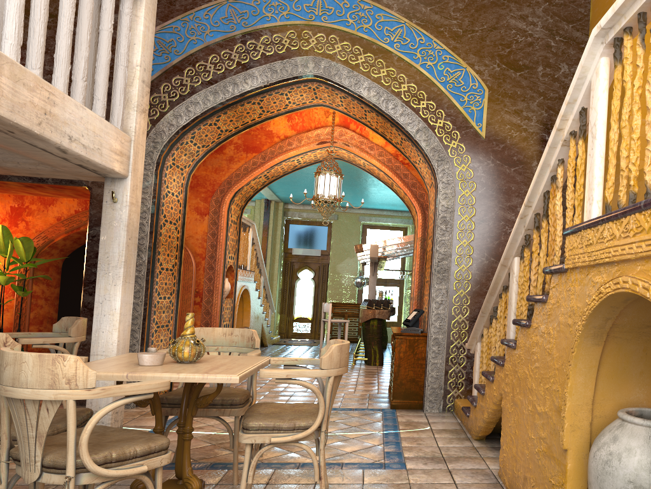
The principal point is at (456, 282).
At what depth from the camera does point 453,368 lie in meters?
7.39

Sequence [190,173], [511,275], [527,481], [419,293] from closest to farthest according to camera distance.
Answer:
[527,481] < [511,275] < [190,173] < [419,293]

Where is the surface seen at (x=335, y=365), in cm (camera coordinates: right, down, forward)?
(-81, 56, 368)

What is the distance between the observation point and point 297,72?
7.08 meters

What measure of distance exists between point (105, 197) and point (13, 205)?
21.9 ft

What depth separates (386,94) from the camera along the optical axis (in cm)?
723

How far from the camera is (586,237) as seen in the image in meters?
2.97

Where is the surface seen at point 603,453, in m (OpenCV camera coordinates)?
(0.78, 0.88, 2.83)

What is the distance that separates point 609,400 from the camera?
3.18m

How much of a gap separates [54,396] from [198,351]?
1107 millimetres

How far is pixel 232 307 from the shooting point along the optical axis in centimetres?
1095

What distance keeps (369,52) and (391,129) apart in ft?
3.43

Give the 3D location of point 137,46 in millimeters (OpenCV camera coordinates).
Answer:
(-2923, -2136, 4897)

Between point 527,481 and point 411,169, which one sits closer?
point 527,481

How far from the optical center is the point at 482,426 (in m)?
5.61

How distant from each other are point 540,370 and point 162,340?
232 inches

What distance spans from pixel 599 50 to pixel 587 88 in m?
0.24

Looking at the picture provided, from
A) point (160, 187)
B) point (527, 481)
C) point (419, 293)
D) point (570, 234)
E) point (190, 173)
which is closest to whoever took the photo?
point (570, 234)

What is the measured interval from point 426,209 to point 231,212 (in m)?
3.75

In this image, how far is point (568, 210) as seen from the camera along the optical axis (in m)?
3.59

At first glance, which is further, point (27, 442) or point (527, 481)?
point (527, 481)

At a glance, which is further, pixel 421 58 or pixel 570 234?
pixel 421 58

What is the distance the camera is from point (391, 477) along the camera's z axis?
4538mm
